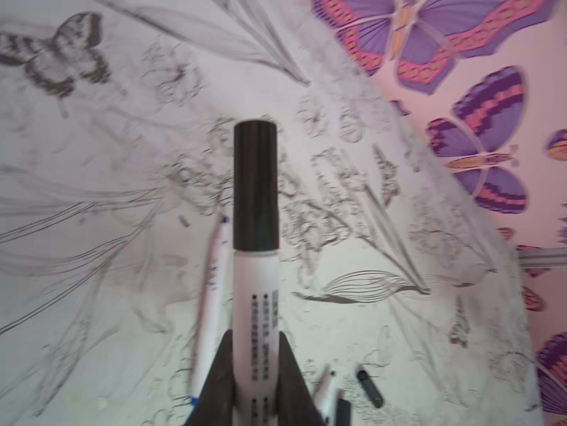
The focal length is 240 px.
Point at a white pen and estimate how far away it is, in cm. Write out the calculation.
Pixel: (256, 324)
Endpoints: (234, 273), (278, 273)
Span in pixels = 278 - 234 = 44 px
True span: about 1.2 cm
Depth = focal length * true span / span in pixels = 240 * 1.2 / 44 = 6.5 cm
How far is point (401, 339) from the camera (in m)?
0.309
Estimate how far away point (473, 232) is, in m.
0.522
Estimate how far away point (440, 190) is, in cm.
47.5
